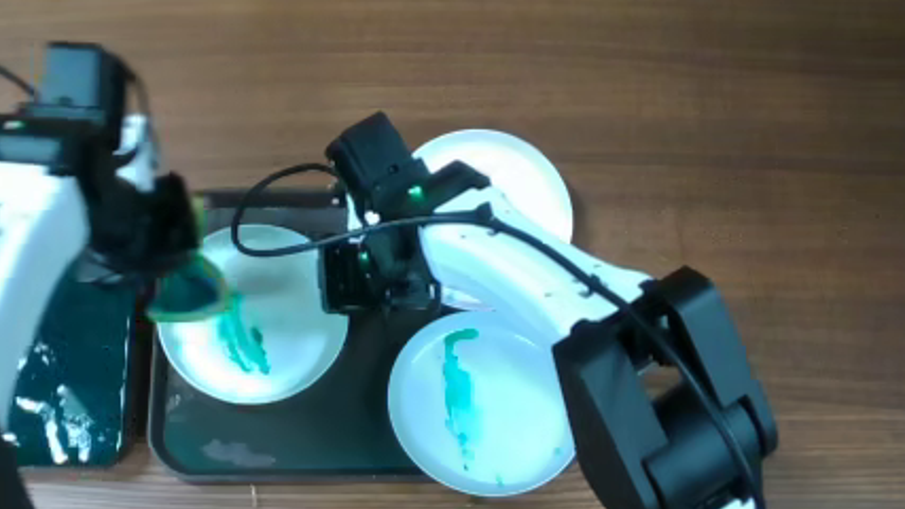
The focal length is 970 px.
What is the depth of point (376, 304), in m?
0.849
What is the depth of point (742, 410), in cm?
53.0
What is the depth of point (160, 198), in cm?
75.7
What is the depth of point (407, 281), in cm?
79.5
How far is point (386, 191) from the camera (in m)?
0.744
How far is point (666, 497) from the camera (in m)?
0.522
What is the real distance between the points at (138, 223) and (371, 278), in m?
0.206
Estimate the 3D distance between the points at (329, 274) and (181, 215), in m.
0.151
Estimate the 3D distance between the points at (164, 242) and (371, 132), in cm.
18.2
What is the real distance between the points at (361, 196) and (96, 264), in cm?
21.6
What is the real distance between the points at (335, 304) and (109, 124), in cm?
25.6
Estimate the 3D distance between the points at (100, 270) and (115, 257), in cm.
2.6
